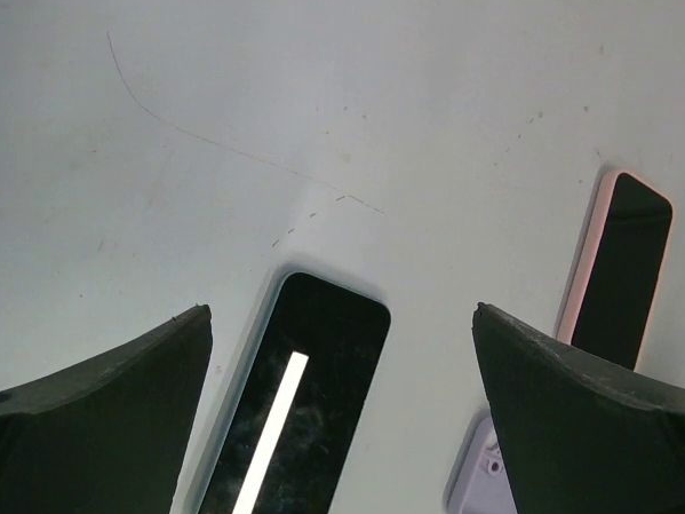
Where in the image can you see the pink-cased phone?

(618, 268)

